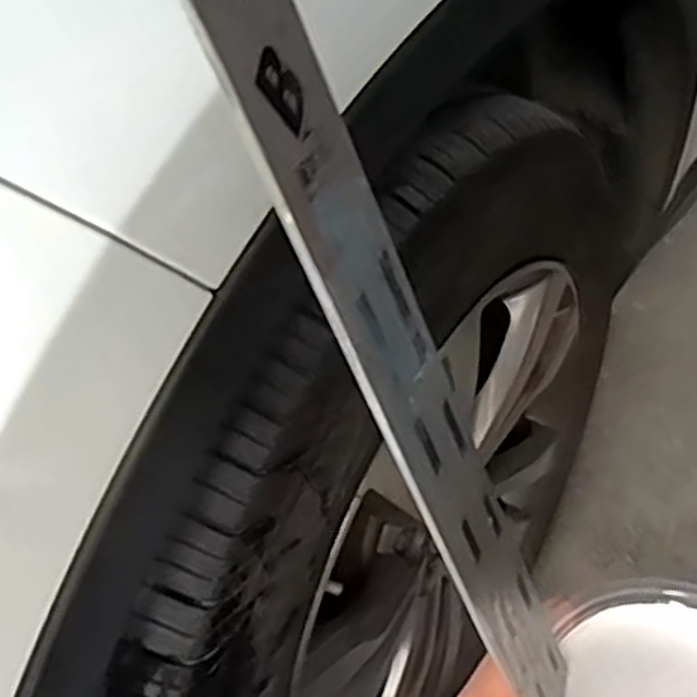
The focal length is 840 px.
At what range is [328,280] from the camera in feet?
0.47

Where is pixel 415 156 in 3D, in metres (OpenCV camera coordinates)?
(0.041, -0.116, 0.507)

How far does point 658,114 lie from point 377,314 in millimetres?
743

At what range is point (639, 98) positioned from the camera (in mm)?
798

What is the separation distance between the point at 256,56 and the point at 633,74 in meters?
0.73

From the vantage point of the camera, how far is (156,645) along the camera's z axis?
17.12 inches

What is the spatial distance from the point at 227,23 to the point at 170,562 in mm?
350

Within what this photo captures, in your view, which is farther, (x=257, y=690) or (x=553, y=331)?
(x=553, y=331)

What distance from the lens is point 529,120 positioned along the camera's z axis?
2.004 ft

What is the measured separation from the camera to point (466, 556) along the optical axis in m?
0.19

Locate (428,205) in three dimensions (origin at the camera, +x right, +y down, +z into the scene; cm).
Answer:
(4.7, -8.4, 48.9)

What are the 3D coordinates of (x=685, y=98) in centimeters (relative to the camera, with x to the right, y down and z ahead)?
(31.7, -23.5, 77.8)

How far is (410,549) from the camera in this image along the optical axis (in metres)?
0.70

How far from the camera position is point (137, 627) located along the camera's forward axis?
43.5cm

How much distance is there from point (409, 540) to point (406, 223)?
31.5 cm

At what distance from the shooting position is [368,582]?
0.68 meters

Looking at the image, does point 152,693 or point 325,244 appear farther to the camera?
point 152,693

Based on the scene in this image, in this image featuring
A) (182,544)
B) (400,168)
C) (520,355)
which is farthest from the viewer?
(520,355)

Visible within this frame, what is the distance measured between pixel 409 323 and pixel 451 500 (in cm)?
4.0

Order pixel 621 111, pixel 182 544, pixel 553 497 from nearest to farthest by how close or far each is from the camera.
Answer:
pixel 182 544, pixel 621 111, pixel 553 497

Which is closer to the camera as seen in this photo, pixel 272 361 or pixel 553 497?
pixel 272 361

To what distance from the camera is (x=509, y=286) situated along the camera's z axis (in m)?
0.67

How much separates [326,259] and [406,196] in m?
0.35
